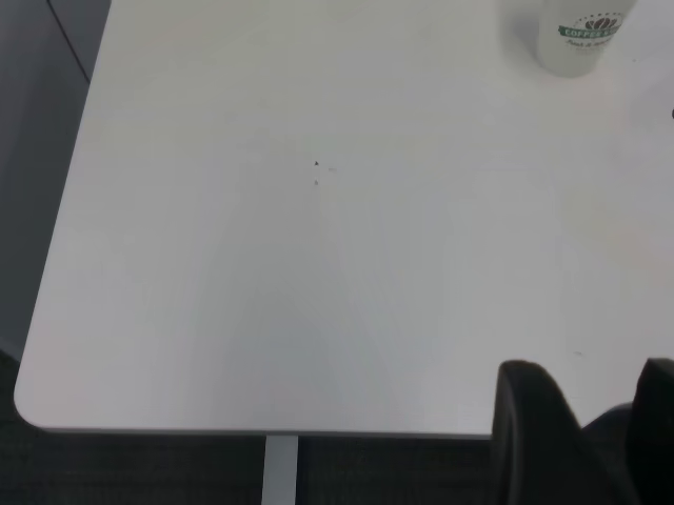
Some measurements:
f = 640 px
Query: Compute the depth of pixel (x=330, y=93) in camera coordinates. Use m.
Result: roughly 0.596 m
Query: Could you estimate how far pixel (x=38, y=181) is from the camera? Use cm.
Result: roughly 92.6 cm
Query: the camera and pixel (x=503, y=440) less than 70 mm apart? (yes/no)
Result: no
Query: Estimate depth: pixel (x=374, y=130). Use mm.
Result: roughly 576 mm
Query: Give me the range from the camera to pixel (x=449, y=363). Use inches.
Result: roughly 18.8 in
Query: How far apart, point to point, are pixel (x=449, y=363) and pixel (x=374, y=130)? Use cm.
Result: roughly 22.2 cm
